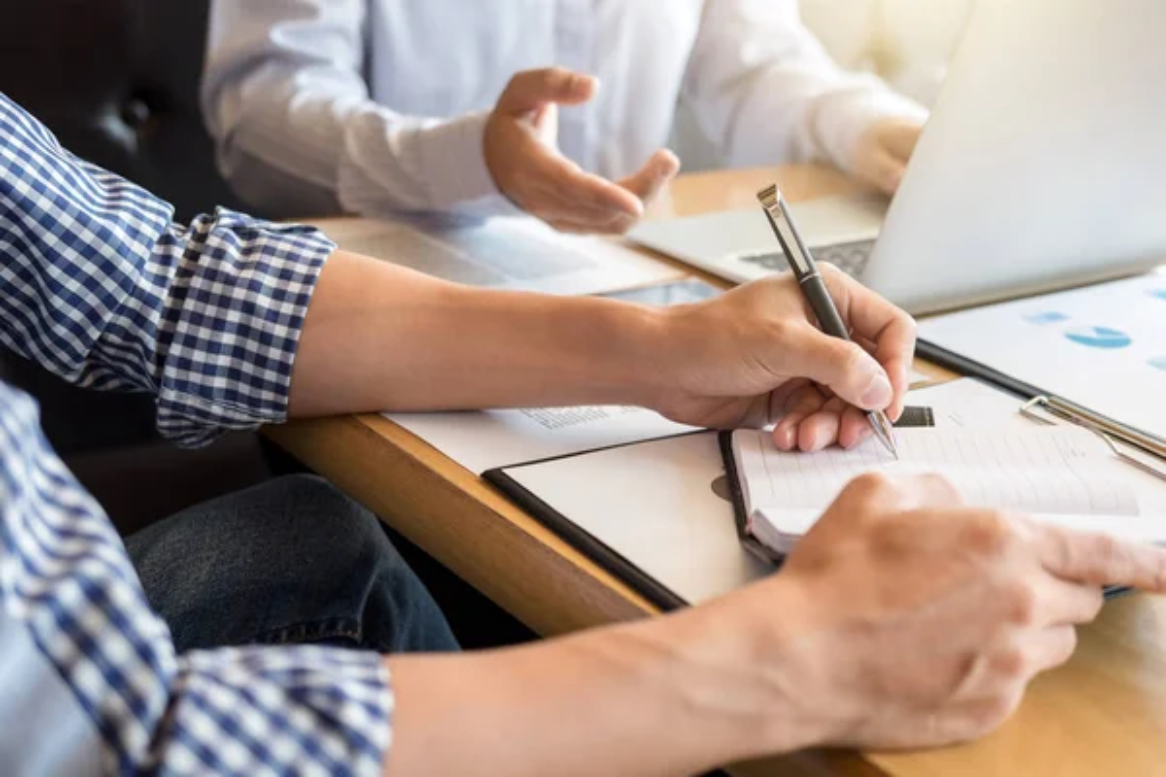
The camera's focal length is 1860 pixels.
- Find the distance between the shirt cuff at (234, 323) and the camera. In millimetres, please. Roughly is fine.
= 896
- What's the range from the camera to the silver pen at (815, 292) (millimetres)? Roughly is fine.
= 857
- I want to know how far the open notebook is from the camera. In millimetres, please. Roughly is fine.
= 807
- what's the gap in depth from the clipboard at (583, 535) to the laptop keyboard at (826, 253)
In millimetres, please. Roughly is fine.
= 369
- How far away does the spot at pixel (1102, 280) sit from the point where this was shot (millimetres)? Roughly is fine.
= 1074
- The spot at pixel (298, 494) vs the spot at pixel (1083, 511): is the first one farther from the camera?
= yes
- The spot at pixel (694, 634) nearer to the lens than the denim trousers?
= yes
